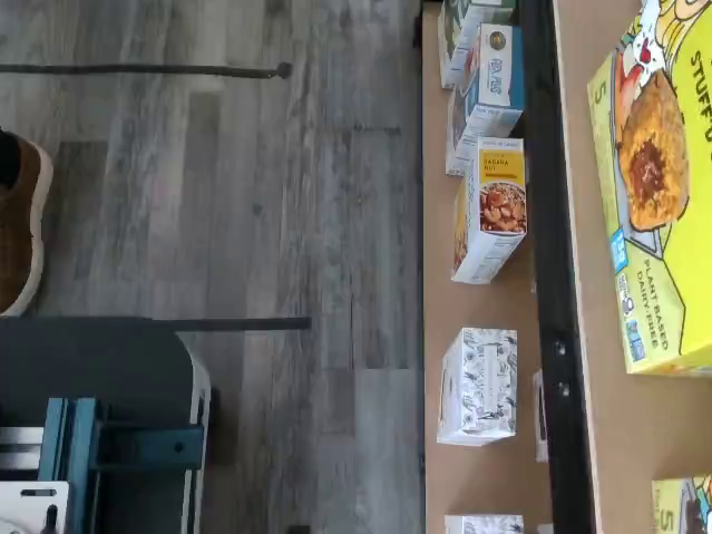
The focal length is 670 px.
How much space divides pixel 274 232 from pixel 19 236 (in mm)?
393

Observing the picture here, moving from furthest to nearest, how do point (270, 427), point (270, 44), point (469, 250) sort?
point (270, 44) > point (270, 427) > point (469, 250)

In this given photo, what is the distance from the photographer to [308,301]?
1.06 m

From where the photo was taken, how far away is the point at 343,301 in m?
1.06

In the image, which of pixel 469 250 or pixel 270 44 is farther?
pixel 270 44

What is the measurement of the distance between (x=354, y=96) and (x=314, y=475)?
63.9cm

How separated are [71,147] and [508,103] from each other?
72.9 cm

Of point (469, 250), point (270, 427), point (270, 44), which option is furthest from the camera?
point (270, 44)

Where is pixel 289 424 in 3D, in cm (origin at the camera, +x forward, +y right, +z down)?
(100.3, -10.0, 23.5)

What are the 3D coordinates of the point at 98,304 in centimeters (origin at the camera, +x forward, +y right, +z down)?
(106.1, -40.2, 5.9)

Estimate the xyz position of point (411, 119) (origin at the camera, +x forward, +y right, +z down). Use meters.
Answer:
(1.175, 0.097, -0.256)

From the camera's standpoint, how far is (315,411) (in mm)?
1008

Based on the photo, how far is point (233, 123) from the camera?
1.16 meters

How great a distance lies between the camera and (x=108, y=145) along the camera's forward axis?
3.757 ft

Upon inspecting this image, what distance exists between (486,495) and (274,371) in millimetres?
357

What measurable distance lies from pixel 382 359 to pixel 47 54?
2.610ft

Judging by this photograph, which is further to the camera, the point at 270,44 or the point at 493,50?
the point at 270,44

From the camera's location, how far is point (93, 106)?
1.17 m

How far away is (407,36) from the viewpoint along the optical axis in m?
1.24

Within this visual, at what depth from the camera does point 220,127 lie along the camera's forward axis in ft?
3.78

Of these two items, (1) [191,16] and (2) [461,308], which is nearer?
(2) [461,308]

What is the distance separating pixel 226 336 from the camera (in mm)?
1041

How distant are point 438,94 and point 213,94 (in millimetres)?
387
